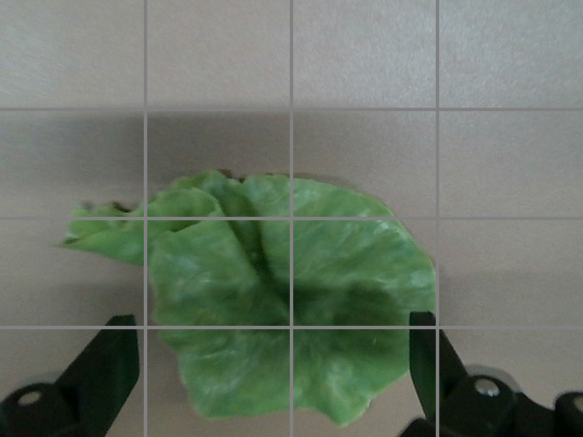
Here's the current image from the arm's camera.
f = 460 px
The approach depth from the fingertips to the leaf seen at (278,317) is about 26 millimeters.
